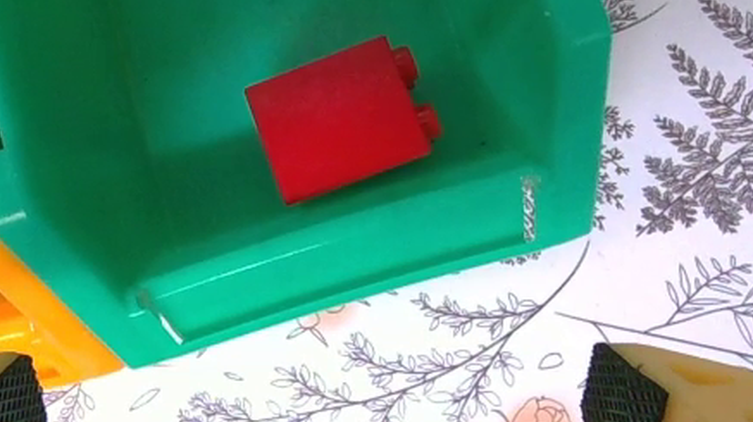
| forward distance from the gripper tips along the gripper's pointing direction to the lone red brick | 82 millimeters |
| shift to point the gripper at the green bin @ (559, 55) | 46 millimeters right, 31 millimeters up |
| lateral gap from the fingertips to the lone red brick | 8 millimeters right |
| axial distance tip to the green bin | 47 millimeters |
